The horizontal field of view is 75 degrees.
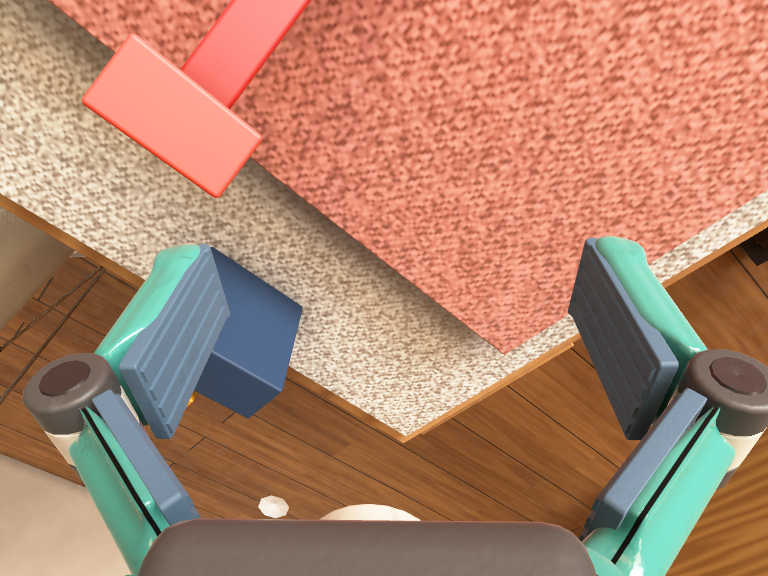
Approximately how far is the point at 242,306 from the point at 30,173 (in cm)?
17.5

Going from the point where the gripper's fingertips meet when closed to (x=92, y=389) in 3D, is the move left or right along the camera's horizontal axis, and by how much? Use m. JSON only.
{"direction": "left", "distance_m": 0.057}

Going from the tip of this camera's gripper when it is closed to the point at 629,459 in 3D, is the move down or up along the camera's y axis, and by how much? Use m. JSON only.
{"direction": "down", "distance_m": 0.030}

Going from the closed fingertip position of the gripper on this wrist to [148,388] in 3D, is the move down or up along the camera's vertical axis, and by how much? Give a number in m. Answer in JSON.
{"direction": "down", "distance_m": 0.024}

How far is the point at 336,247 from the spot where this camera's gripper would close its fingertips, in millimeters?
253

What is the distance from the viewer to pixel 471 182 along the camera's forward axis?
31.0cm

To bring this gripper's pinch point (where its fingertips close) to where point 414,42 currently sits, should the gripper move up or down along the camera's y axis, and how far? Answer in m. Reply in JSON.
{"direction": "up", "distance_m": 0.126}

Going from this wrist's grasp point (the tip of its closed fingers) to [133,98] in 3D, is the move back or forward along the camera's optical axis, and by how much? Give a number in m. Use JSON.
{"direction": "forward", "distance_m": 0.036}

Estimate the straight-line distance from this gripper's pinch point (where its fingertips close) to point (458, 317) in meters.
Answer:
0.250

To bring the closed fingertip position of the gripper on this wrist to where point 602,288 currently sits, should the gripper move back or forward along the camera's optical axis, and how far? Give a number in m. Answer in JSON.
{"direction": "back", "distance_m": 0.021}

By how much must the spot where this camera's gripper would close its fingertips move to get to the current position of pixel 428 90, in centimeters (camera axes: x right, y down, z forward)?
(2.2, -10.6, 14.0)

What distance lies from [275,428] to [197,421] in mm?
278

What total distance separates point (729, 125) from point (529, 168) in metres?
0.111

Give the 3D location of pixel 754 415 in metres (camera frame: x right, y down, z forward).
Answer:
(0.062, 0.021, 0.083)

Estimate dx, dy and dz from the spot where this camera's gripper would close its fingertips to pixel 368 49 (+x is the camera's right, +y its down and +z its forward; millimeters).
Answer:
(-11, -123, 128)

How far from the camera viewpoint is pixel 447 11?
25.2cm

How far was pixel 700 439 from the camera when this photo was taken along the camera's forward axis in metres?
0.080

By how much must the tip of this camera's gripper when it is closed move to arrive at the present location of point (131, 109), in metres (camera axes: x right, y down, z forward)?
(-0.091, -0.059, 0.036)

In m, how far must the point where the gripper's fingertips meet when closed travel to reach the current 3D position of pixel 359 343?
0.317

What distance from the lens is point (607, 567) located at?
0.210ft
